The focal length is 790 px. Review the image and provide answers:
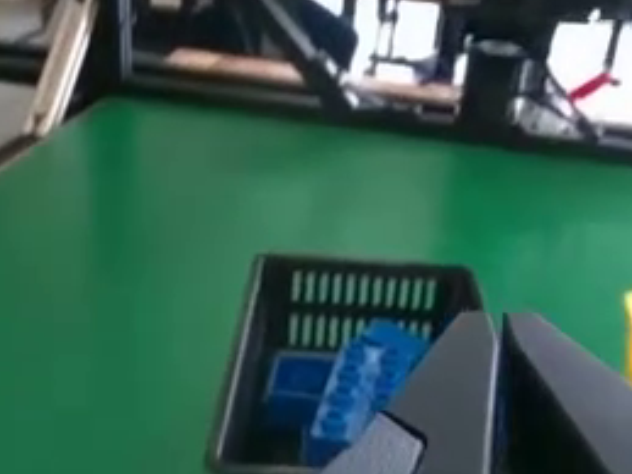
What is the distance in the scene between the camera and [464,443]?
0.07 metres

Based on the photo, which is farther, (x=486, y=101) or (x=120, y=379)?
(x=486, y=101)

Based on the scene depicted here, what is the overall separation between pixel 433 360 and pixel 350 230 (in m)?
0.52

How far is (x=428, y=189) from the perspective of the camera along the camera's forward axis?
689 mm

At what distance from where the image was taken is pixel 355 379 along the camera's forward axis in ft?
1.16

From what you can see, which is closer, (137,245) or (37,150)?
(137,245)

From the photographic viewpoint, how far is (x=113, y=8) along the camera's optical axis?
0.76m

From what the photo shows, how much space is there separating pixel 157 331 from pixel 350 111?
1.341 feet

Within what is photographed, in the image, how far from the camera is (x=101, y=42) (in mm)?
778

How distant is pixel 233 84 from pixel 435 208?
1.015ft

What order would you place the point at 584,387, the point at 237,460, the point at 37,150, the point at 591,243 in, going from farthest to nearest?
the point at 37,150
the point at 591,243
the point at 237,460
the point at 584,387

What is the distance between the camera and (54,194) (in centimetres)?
64.0

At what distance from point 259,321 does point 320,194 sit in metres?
0.29

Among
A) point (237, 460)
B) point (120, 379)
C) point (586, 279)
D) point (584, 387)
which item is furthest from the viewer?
point (586, 279)

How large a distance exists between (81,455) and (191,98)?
530mm

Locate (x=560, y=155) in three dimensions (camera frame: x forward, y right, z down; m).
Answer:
(0.785, 0.247, -0.083)

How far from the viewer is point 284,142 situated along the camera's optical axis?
0.77 m

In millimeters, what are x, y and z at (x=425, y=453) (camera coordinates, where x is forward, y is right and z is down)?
(67, 9, 18)

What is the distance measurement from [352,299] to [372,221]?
0.693 feet

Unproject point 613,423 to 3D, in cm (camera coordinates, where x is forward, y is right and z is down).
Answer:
(7.0, 2.7, 1.7)

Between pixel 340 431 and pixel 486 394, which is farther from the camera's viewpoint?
pixel 340 431

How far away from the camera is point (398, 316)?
1.335 ft

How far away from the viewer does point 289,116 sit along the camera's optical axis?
0.84 meters
